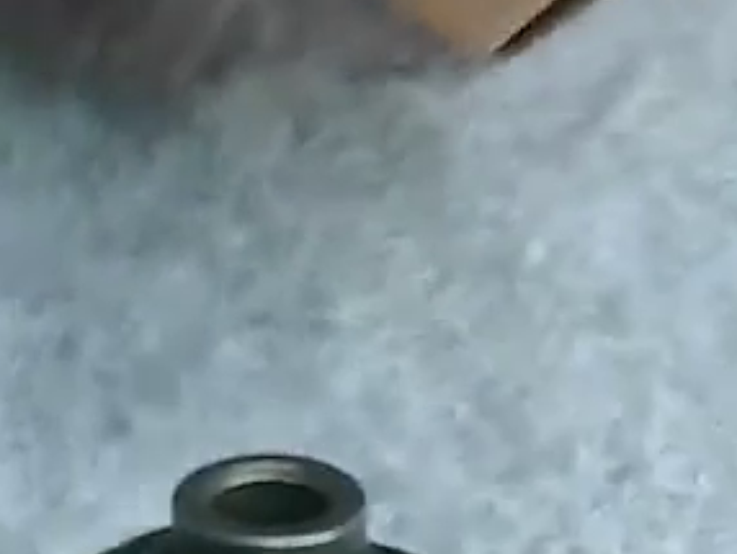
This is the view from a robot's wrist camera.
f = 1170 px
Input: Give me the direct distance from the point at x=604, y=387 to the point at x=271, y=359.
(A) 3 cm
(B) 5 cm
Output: (B)
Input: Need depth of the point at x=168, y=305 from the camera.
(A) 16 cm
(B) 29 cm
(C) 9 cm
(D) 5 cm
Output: (A)
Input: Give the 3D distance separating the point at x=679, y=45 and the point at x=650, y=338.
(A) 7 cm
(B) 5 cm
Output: (B)
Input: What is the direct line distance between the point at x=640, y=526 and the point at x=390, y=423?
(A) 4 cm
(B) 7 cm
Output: (A)
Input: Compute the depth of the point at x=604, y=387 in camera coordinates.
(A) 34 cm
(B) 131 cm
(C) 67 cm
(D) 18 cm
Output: (D)
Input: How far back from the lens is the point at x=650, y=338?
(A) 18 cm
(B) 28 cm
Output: (A)
